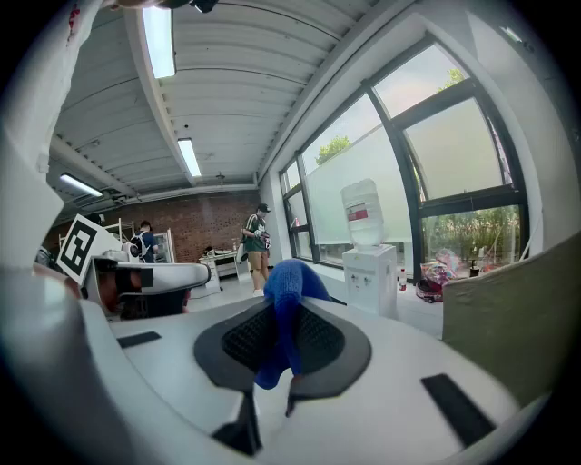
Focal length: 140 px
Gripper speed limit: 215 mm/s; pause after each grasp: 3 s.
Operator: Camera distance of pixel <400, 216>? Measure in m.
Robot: about 1.14 m
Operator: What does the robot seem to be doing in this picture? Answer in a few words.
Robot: Picking up a blue cloth
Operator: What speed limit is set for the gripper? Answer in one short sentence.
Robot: The gripper speed limit is 215 mm/s.
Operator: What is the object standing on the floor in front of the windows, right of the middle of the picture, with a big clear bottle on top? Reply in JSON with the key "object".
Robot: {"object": "water dispenser"}
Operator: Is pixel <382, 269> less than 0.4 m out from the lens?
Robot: no
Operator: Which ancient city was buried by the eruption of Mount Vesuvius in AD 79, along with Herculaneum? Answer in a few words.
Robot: Pompeii
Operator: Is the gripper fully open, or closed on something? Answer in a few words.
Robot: Closed on something
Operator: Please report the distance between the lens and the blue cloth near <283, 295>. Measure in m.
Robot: about 0.09 m
